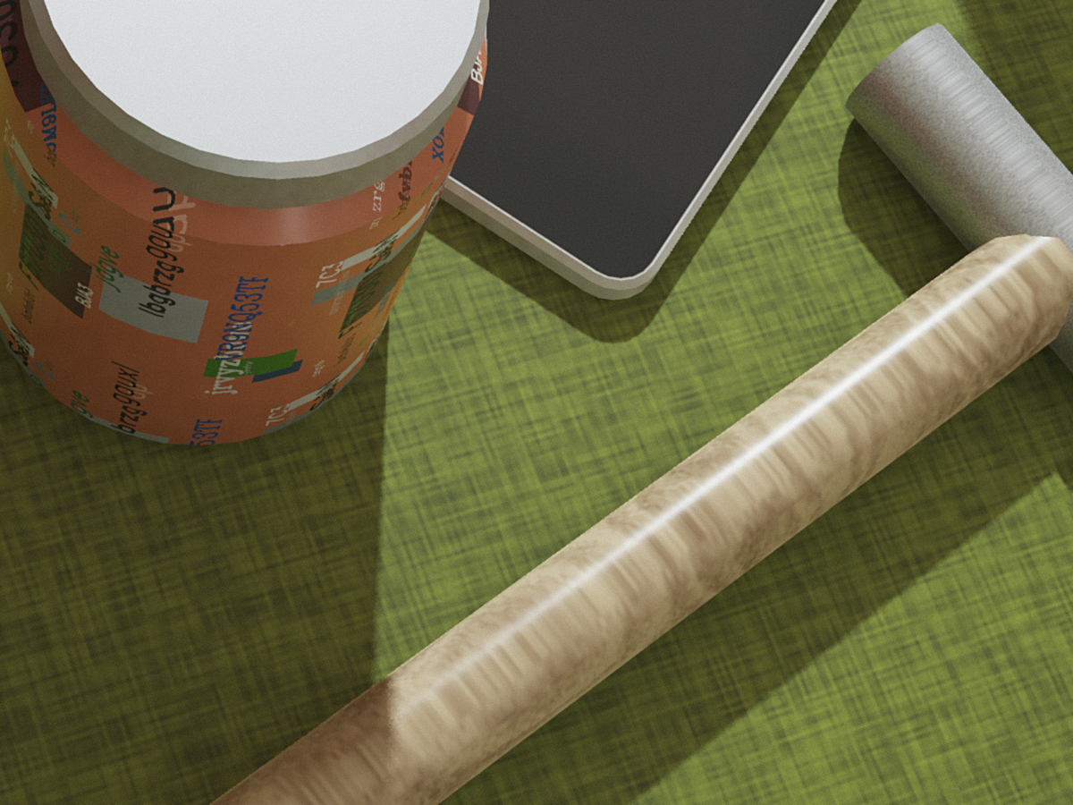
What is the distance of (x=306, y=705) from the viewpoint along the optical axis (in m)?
0.548

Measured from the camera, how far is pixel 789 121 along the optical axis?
62.1 cm

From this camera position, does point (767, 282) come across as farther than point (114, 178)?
Yes

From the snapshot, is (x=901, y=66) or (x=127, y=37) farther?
(x=901, y=66)

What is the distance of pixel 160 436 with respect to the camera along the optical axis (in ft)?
1.811

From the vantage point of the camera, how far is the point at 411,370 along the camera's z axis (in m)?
0.579

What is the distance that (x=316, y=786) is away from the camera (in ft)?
1.692

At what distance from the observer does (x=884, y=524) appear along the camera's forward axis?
58.9 centimetres

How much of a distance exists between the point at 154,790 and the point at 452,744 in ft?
0.188

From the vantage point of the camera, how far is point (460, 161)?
0.590 m

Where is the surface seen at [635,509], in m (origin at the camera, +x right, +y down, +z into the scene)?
(0.019, 0.021, 0.555)

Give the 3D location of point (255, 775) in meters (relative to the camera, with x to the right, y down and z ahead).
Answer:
(-0.051, 0.068, 0.521)

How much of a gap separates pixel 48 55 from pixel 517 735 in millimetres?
158

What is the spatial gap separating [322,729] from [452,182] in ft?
0.406

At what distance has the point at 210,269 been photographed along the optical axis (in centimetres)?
48.3

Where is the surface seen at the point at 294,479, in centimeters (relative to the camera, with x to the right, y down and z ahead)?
(-4.7, 1.5, 56.5)

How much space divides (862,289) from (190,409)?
0.502 ft

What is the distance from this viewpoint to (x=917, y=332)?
1.901ft

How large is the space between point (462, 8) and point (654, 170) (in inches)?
5.07

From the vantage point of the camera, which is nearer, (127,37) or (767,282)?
(127,37)

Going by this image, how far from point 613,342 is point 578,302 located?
1.1 cm
